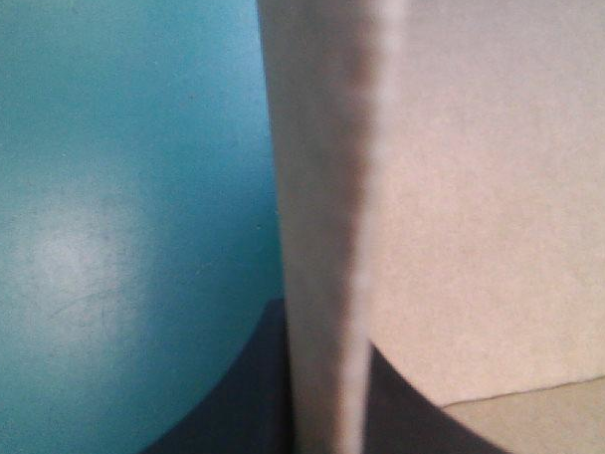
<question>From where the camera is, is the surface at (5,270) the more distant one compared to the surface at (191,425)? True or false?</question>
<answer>True</answer>
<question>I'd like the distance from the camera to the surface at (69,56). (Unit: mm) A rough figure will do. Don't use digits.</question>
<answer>Two hundred sixty-five millimetres</answer>
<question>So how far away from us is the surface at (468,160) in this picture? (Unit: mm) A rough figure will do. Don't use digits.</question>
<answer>One hundred forty-five millimetres</answer>
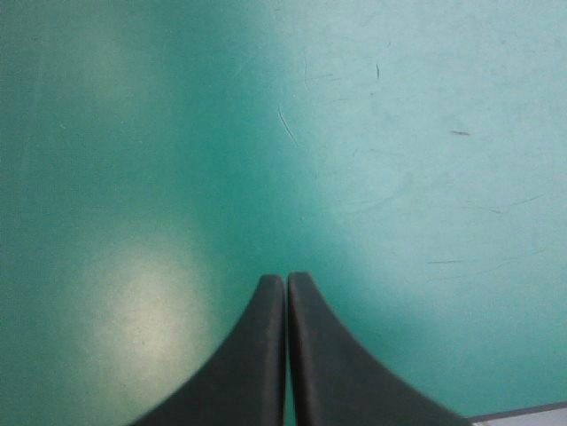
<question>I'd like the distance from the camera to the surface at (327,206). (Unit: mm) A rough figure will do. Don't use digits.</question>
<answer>Two hundred twenty-four millimetres</answer>
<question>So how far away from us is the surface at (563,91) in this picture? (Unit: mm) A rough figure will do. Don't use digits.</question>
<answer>Two hundred twenty-two millimetres</answer>
